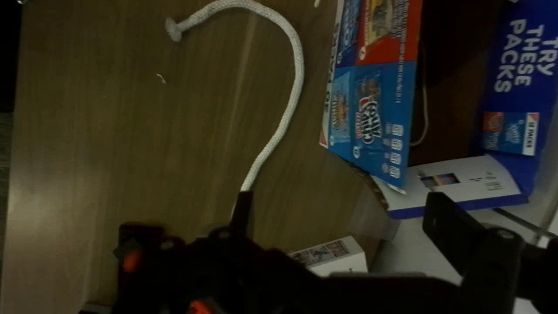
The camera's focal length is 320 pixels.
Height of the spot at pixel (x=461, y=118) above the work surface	10.7 cm
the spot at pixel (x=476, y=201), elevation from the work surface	22.8 cm
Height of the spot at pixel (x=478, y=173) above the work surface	20.1 cm
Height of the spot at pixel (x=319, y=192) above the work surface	0.0 cm
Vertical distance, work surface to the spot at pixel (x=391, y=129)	21.2 cm
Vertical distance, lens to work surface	49.9 cm
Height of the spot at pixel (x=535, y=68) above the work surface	20.6 cm
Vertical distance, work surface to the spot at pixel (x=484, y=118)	15.9 cm
